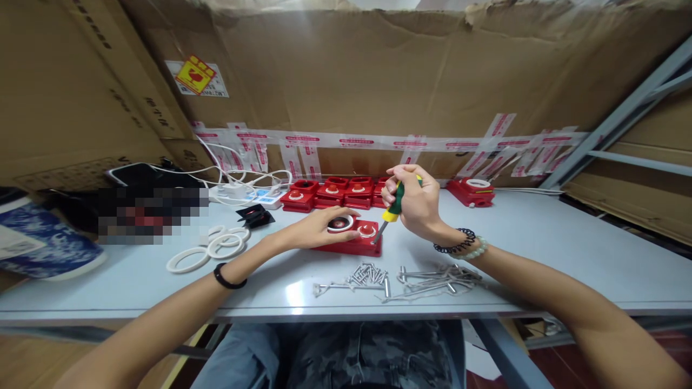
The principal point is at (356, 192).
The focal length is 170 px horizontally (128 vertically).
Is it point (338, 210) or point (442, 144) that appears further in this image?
point (442, 144)

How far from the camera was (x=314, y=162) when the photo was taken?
473 mm

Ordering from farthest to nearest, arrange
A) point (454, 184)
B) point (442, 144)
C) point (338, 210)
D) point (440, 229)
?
point (454, 184) → point (442, 144) → point (338, 210) → point (440, 229)

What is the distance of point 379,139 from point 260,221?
14.63 inches

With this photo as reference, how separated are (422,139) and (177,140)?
614 millimetres

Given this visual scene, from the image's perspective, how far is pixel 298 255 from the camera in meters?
0.298

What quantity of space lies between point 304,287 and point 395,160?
407 mm

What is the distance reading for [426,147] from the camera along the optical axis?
427mm

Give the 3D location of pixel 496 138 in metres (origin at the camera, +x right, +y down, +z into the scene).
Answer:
(0.342, -0.175, 0.417)

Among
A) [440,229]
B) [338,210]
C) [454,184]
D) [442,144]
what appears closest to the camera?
[440,229]

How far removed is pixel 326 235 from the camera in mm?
254

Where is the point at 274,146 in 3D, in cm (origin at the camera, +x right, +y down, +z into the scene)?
(-21.3, -16.1, 44.2)

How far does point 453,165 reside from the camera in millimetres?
496

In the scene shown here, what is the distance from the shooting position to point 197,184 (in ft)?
1.577

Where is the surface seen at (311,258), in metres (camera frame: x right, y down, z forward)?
(-0.076, 0.149, 0.293)

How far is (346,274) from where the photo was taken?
26.5 cm

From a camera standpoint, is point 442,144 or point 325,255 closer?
point 325,255

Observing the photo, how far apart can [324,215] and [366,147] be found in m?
0.261

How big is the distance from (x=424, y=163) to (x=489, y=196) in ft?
0.648

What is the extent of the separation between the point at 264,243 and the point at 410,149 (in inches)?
15.86

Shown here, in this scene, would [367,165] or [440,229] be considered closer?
[440,229]

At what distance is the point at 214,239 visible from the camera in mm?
315

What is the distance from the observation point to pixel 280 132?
41.0 centimetres
